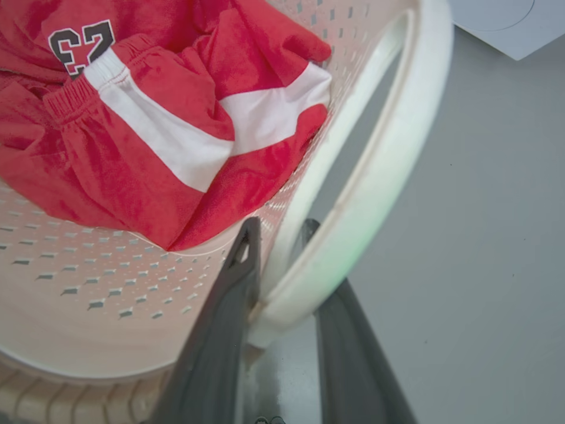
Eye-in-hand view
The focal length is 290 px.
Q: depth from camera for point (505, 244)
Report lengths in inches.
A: roughly 17.7 in
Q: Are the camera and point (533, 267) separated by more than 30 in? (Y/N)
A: N
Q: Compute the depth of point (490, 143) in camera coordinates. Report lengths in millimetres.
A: roughly 449 mm
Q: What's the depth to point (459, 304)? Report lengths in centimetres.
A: roughly 41.6 cm
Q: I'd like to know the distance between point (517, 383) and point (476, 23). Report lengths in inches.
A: roughly 20.7 in
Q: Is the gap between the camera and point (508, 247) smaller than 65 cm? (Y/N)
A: Y
